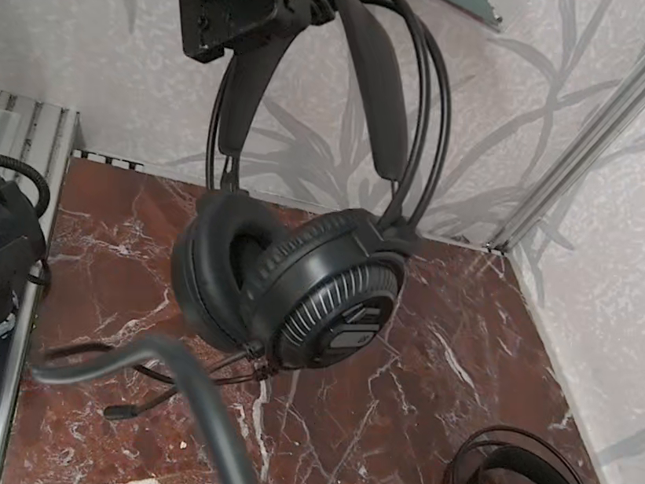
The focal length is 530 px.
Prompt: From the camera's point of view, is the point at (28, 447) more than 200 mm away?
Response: yes

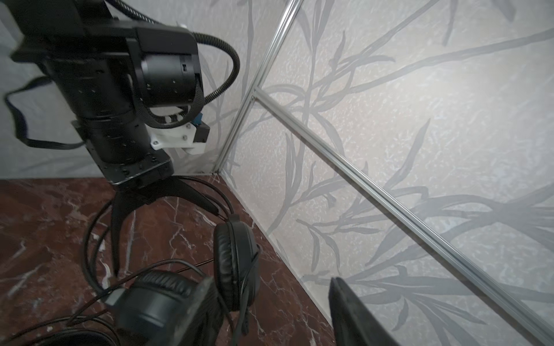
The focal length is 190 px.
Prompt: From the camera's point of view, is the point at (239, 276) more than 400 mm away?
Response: no

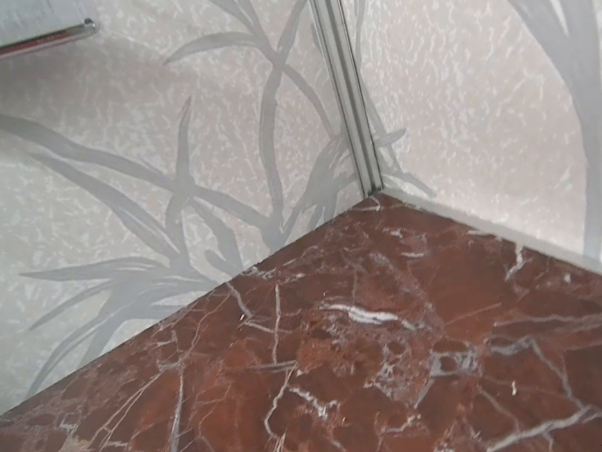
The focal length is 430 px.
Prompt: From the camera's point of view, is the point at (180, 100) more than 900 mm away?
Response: no

